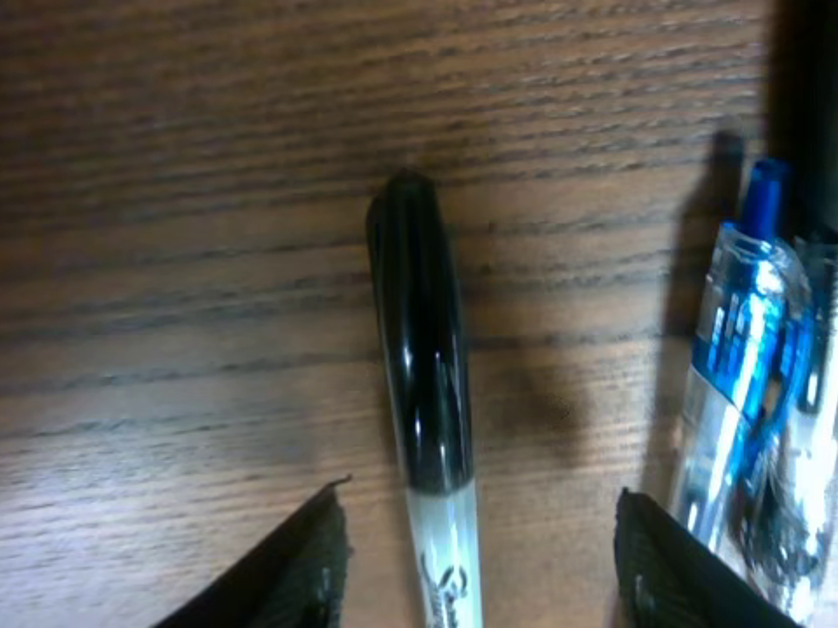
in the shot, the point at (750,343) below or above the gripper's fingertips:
Above
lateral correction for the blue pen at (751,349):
Right
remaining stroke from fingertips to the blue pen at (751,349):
0.7 cm
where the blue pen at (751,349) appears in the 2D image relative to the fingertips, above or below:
Above
